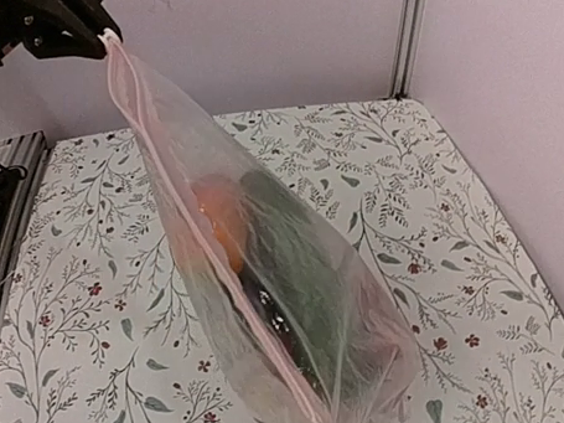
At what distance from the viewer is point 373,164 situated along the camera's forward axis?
0.645 meters

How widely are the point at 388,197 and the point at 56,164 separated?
55.7 cm

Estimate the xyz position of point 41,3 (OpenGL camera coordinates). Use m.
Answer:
(-0.146, 0.125, -0.206)

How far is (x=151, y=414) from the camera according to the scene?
37.9 centimetres

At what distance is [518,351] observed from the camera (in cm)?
41.2

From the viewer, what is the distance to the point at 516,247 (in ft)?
1.705

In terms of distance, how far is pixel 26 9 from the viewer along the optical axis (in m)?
0.205

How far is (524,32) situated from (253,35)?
1.487 feet

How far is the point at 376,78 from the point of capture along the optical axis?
0.822m

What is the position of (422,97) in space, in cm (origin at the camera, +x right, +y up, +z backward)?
(26.9, 22.4, -77.1)

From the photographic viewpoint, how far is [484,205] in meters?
0.578

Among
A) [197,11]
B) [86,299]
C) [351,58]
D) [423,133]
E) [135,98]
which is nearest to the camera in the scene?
[135,98]

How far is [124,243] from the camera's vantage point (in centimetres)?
53.8

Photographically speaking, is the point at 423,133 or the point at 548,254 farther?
the point at 423,133

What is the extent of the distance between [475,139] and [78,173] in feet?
2.122

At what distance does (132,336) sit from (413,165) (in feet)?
1.561

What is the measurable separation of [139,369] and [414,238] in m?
0.375

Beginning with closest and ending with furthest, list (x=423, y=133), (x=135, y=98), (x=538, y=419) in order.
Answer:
(x=135, y=98) < (x=538, y=419) < (x=423, y=133)

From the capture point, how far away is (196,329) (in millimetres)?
450

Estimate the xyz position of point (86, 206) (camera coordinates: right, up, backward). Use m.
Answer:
(-0.295, 0.010, -0.591)

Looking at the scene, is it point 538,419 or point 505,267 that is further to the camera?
point 505,267

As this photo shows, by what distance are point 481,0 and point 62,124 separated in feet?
2.542
